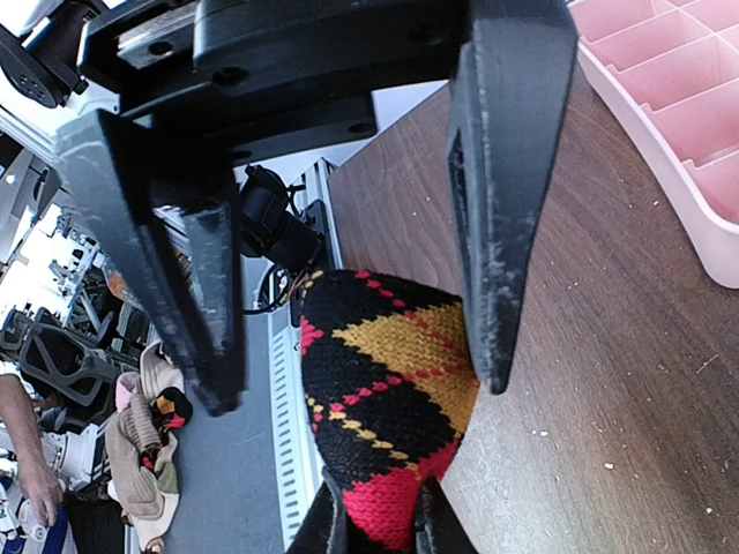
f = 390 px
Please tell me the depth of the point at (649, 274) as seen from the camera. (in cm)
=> Around 22.9 centimetres
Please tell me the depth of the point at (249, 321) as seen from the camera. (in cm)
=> Around 52.4 centimetres
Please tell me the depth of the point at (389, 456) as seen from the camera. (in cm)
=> Around 7.2 centimetres
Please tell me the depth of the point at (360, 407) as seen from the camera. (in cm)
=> Around 7.8 centimetres
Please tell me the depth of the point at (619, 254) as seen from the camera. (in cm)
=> Around 25.2 centimetres
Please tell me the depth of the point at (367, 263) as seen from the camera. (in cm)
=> Around 43.0 centimetres
